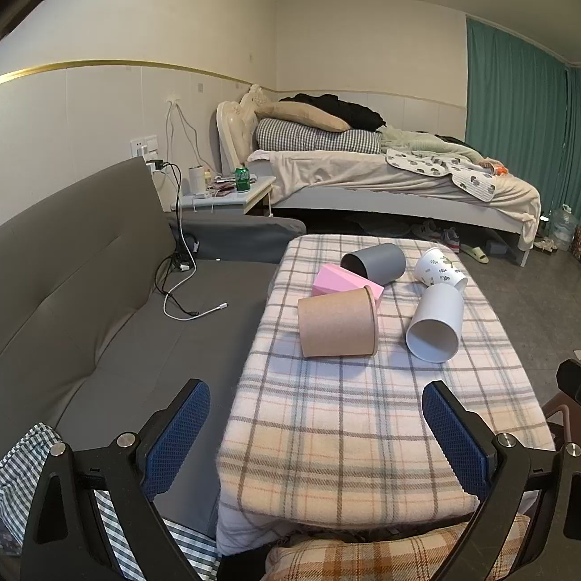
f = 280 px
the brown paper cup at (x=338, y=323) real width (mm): 88
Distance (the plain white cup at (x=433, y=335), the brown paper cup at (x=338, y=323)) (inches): 5.0
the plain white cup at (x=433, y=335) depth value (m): 0.326
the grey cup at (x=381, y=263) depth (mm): 435
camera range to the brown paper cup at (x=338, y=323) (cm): 30.6
